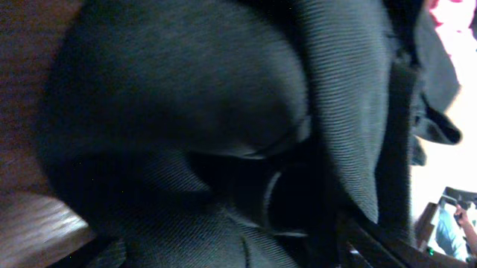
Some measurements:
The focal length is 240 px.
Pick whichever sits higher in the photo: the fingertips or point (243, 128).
point (243, 128)
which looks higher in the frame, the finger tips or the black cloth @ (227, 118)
the black cloth @ (227, 118)
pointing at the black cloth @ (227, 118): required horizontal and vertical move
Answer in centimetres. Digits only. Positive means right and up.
(-0.3, +4.0)
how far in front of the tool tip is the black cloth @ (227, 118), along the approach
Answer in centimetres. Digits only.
0.6
